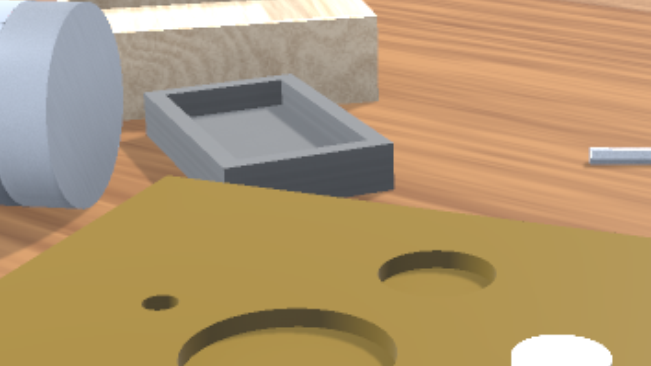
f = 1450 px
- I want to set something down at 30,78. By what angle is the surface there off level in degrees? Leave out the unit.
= 59
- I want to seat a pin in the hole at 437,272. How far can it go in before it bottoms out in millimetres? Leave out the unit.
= 4
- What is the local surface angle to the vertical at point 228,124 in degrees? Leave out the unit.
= 90
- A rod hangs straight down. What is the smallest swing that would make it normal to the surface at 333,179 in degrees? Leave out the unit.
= 90
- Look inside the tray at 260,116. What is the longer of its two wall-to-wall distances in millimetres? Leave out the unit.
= 67
